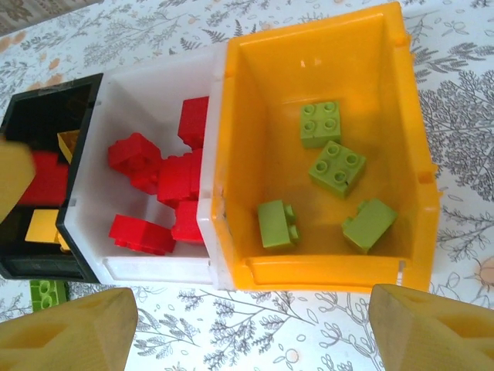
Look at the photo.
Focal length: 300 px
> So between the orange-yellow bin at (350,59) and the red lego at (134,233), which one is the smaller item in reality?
red lego
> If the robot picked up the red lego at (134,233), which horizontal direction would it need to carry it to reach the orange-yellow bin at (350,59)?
right
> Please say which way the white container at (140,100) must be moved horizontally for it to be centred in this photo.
right
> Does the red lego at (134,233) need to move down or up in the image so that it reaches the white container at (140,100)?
up
